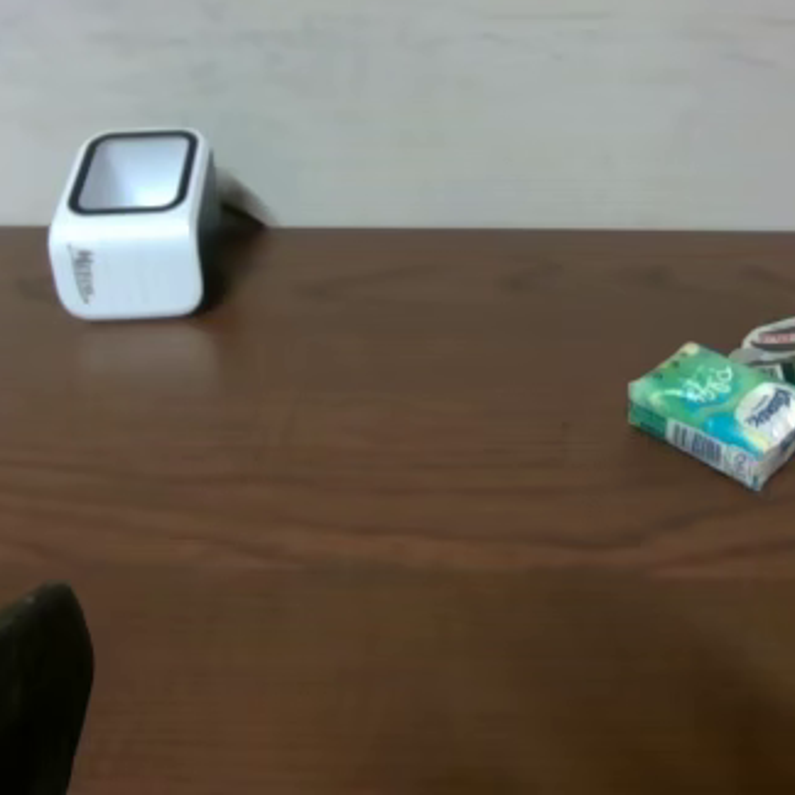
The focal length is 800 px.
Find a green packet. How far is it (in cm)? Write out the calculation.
Location: (732, 415)
Endpoints: (650, 372), (793, 448)
Apparent size = √((793 - 650)² + (448 - 372)²) = 162 px
Physical size ≈ 7.5 cm
Distance = focal length · physical size / apparent size = 800 · 7.5 / 162 = 37.0 cm
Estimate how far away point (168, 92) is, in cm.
55.1
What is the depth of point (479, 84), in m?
0.542
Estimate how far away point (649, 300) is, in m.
0.514
